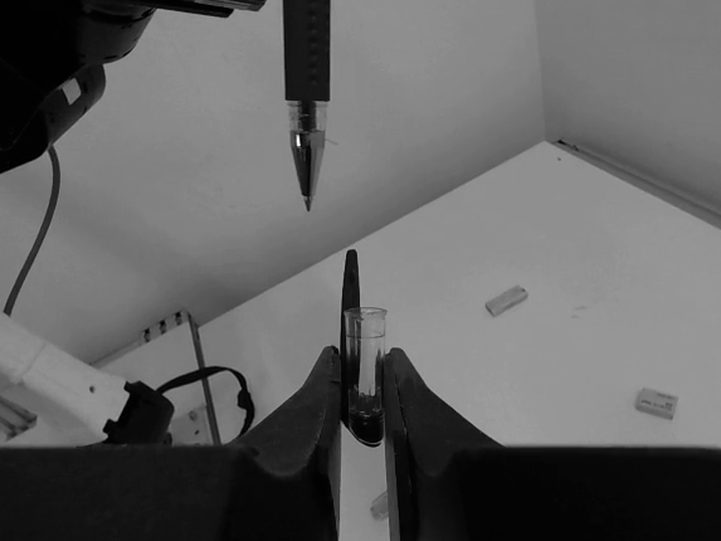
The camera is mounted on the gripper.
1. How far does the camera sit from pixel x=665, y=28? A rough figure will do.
652 millimetres.
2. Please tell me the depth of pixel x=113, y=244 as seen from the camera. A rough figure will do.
794 millimetres.
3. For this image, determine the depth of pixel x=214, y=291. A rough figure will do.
904 millimetres.
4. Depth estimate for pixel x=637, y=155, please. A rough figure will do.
798 millimetres.
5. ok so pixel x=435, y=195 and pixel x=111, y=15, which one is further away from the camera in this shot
Pixel x=435, y=195.
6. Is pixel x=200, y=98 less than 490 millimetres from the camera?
No.
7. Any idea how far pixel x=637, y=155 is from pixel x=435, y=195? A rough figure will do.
357 millimetres.
